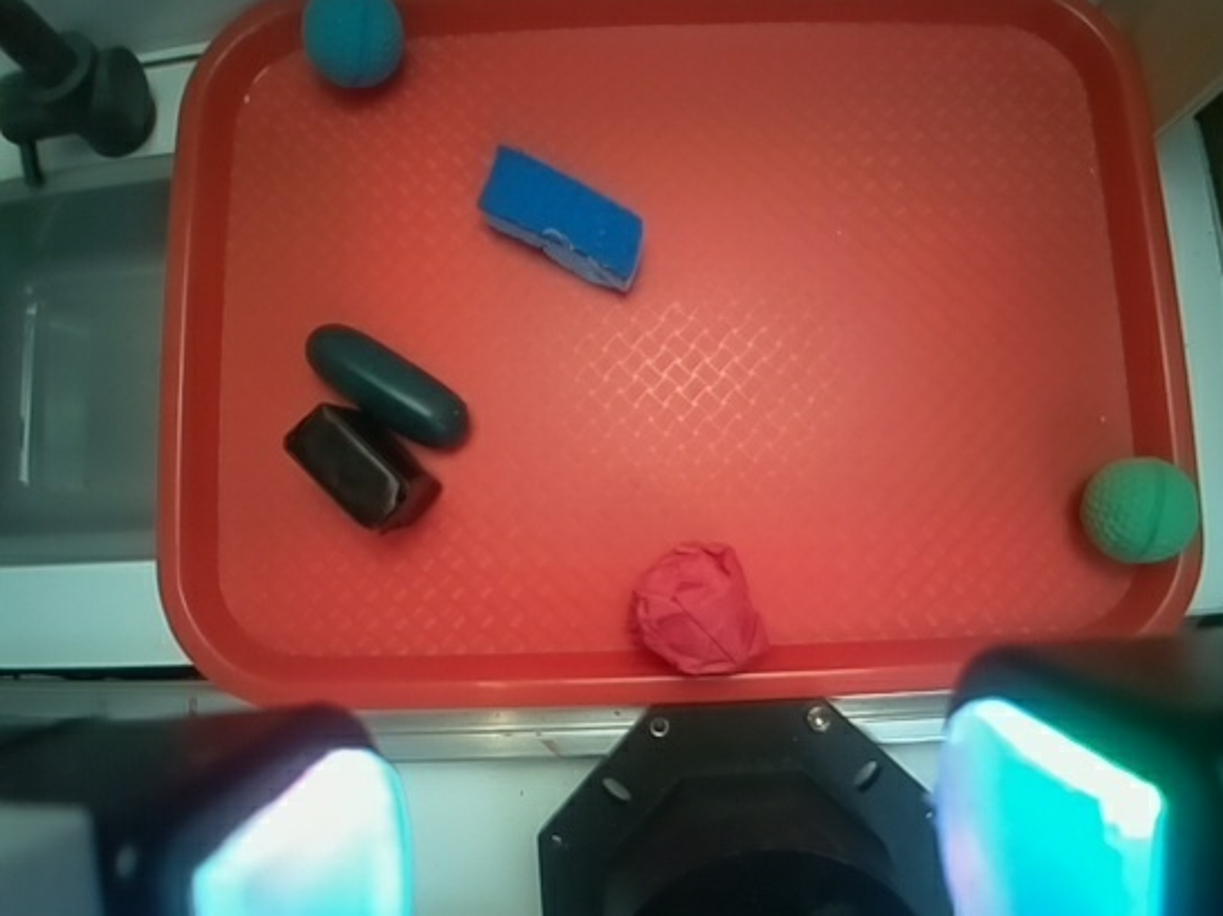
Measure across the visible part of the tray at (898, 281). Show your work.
Physical size ≈ 41.2 cm
Edge pixels: (164, 355), (1176, 314)
Size in the image = √((1176 - 164)² + (355 - 314)²) = 1013 px
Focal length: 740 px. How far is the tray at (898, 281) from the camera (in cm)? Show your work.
Distance from the camera = focal length · physical size / size in the image = 740 · 41.2 / 1013 = 30.1 cm
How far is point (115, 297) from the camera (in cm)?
30.8
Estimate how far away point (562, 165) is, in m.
0.309
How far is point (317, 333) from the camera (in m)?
0.282
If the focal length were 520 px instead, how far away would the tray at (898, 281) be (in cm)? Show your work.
Distance from the camera = focal length · physical size / size in the image = 520 · 41.2 / 1013 = 21.1 cm
